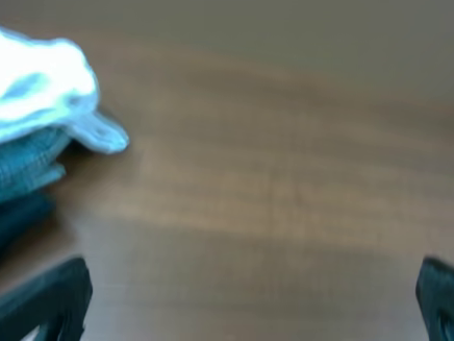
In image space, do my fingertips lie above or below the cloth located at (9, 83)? below
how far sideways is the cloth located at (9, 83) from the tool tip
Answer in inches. left by 8.3
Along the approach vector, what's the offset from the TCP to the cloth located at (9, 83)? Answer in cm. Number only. 21.1
